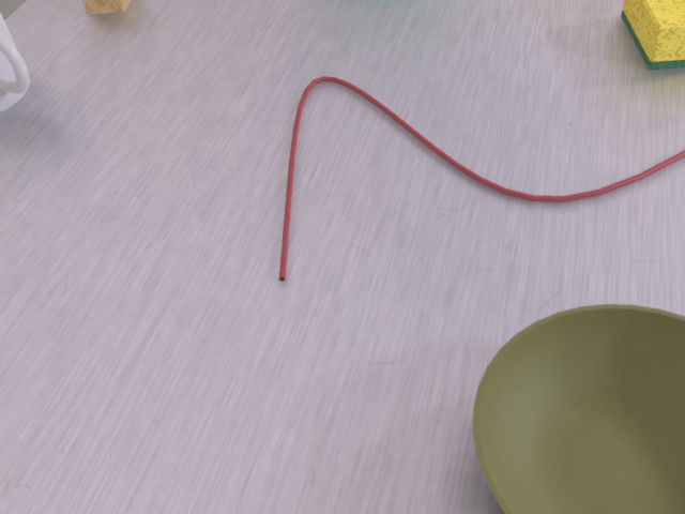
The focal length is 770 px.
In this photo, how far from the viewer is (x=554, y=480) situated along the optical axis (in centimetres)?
37.4

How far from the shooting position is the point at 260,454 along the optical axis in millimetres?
402

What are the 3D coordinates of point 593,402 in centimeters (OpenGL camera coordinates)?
(13.0, -7.5, -40.1)

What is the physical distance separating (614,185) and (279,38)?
33.0cm

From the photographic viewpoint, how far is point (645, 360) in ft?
1.324

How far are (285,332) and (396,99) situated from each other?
0.240 meters

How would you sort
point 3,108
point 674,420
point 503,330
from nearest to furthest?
point 674,420, point 503,330, point 3,108

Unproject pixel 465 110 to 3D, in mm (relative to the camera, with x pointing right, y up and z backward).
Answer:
(94, 112, -590)

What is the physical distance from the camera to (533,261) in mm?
478

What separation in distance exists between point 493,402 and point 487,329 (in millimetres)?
70

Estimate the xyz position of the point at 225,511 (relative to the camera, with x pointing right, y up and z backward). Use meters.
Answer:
(-0.058, -0.126, -0.382)

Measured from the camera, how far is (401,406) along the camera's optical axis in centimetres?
41.5

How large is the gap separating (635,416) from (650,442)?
1.6 cm

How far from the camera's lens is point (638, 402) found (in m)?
0.399

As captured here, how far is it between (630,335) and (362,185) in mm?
214

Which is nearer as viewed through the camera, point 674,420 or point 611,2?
point 674,420

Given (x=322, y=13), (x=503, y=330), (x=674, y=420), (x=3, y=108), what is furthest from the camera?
(x=322, y=13)

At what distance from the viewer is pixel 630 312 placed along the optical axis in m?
0.400

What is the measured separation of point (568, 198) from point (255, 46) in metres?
0.321

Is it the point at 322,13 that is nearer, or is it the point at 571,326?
the point at 571,326

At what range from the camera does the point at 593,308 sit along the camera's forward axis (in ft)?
1.319

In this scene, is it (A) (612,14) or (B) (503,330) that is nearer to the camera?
(B) (503,330)

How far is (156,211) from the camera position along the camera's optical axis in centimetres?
54.2
